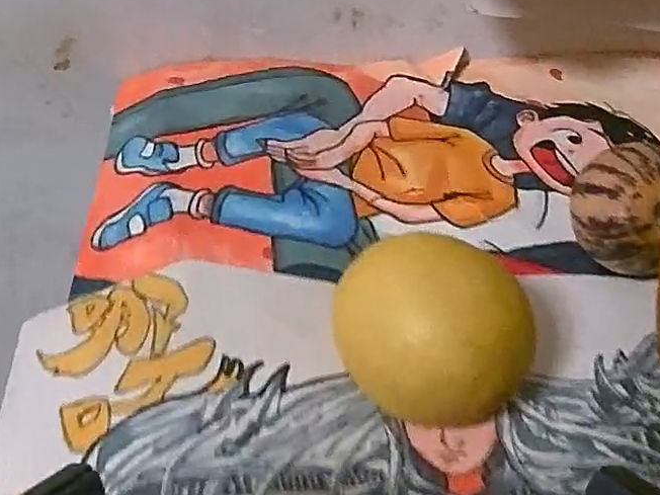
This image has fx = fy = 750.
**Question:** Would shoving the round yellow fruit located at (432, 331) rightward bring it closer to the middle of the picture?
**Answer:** No.

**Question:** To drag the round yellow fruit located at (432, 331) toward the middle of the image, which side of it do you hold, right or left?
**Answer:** Left.

